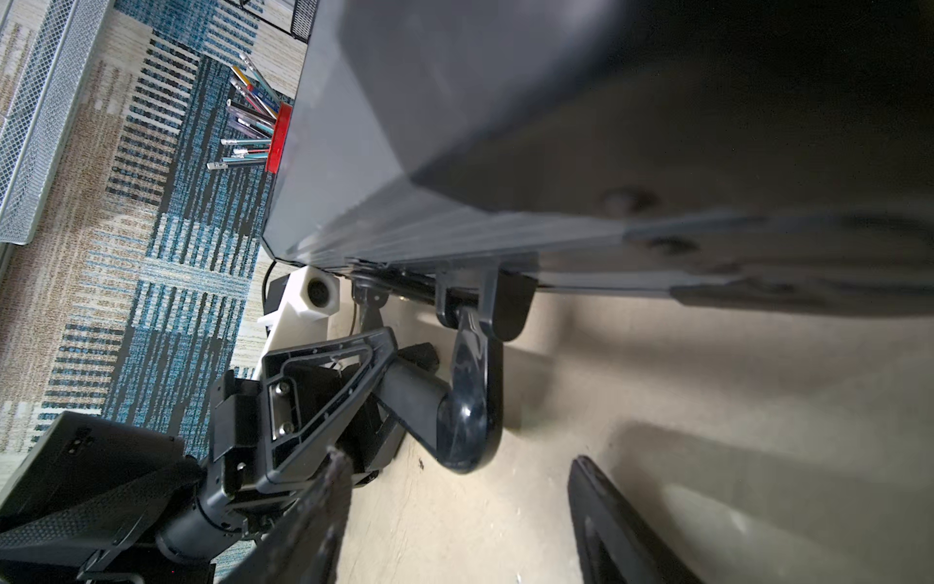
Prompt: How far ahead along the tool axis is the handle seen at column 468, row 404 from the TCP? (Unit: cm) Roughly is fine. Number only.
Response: 2

